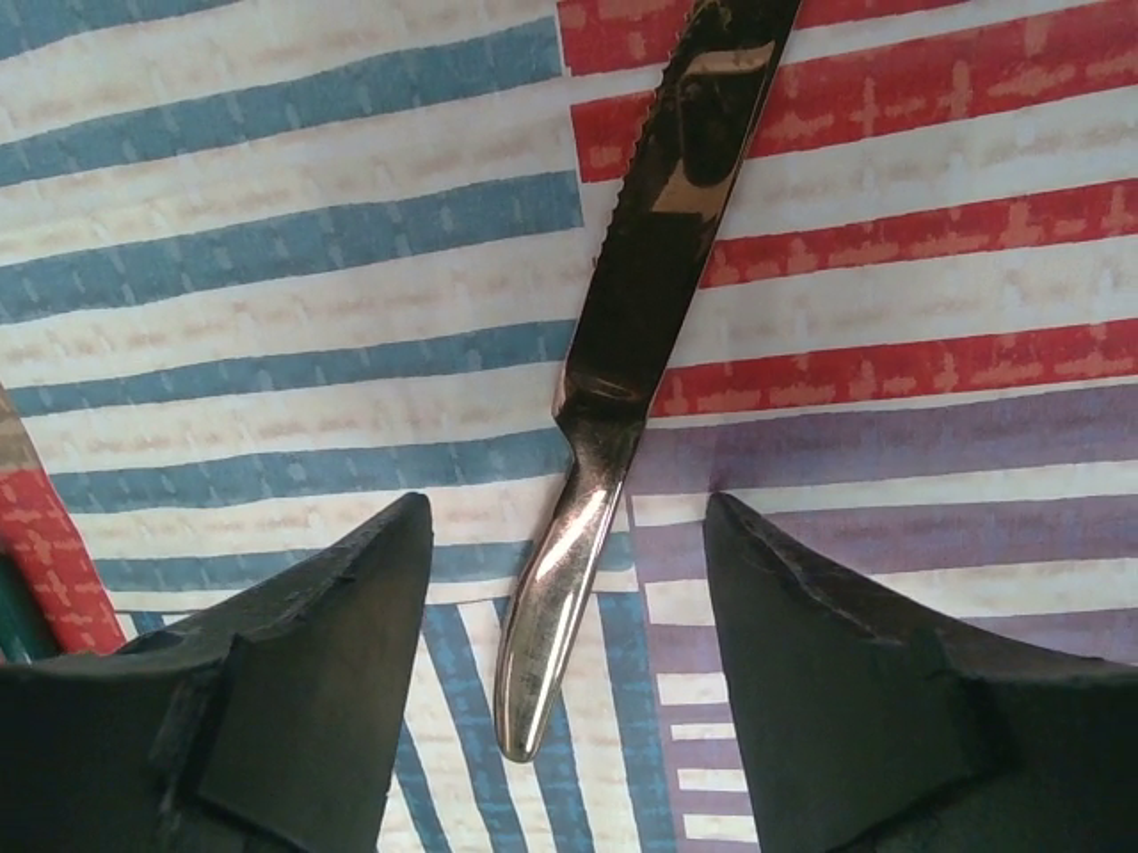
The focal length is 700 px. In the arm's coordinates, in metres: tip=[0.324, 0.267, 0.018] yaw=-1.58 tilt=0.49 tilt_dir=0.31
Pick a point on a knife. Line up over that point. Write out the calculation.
Knife: at (713, 87)
Spot straight below the gripper: (569, 493)
Offset right in the picture ≈ 0.024 m
Offset up in the picture ≈ 0.081 m
Picture right, in the arm's axes = (cos(yaw), sin(yaw)) = (cos(-1.58), sin(-1.58)) = (-0.009, -1.000)
Picture up, in the arm's axes = (-sin(yaw), cos(yaw)) = (1.000, -0.009)
Move = offset right × picture right + offset up × picture up = 0.024 × (-0.009, -1.000) + 0.081 × (1.000, -0.009) = (0.081, -0.025) m
Target = tip + move = (0.324, 0.267) + (0.081, -0.025) = (0.405, 0.242) m
Length of the move = √(0.081² + (-0.025)²) = 0.085 m
Lined up before moving (within 0.02 m)? 0.085 ≥ 0.02, so no
